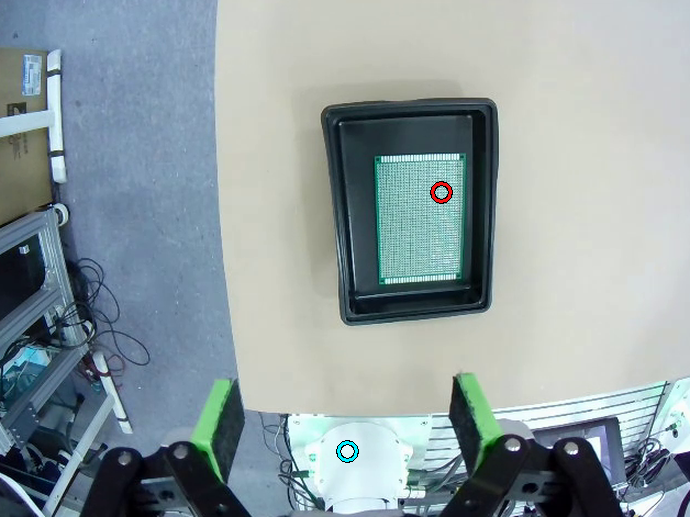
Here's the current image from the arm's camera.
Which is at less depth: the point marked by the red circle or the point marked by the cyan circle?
the point marked by the red circle
